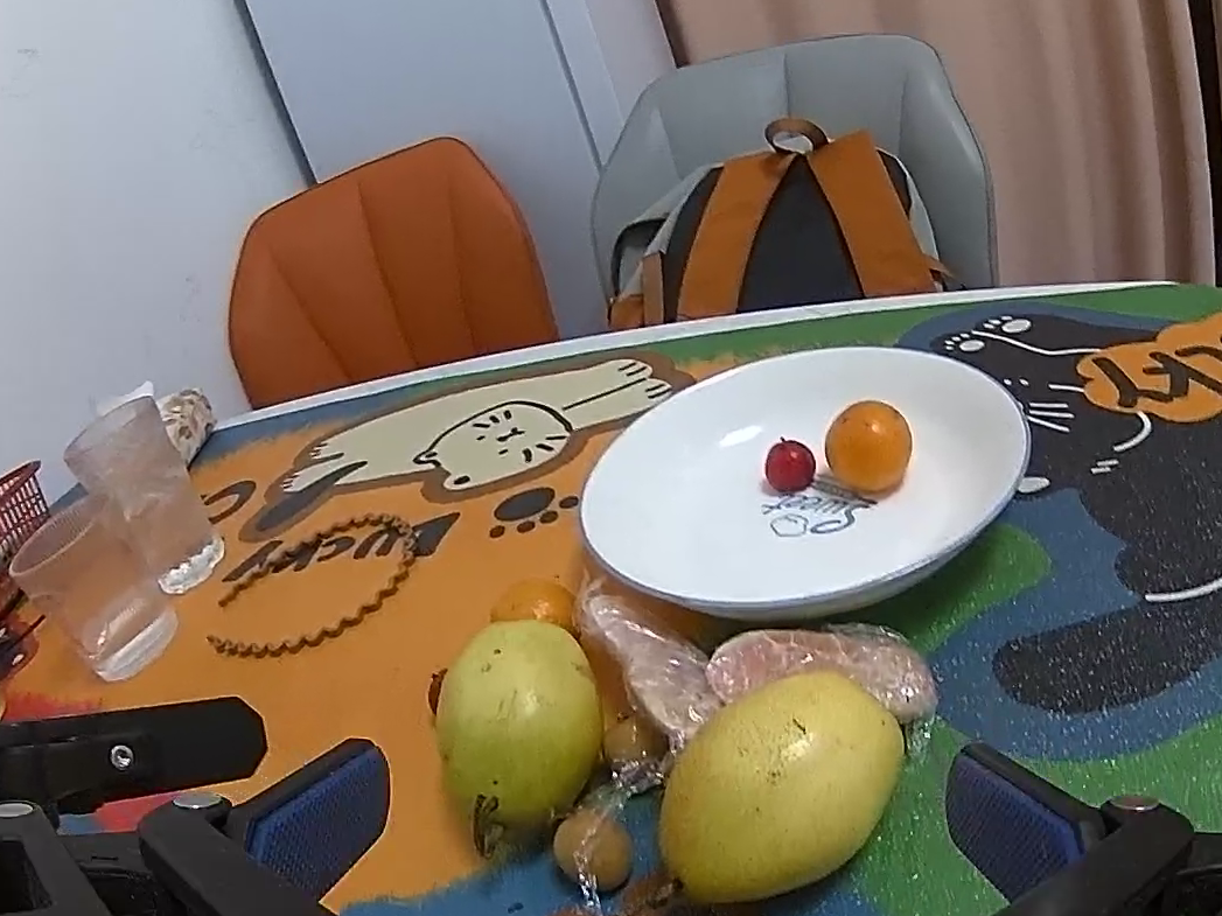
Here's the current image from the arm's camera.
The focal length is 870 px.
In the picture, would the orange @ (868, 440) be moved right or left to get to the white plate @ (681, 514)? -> left
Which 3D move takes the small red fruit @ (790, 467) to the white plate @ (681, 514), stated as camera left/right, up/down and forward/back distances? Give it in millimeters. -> left 53, down 23, forward 6
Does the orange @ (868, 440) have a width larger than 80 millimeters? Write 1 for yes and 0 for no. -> 0
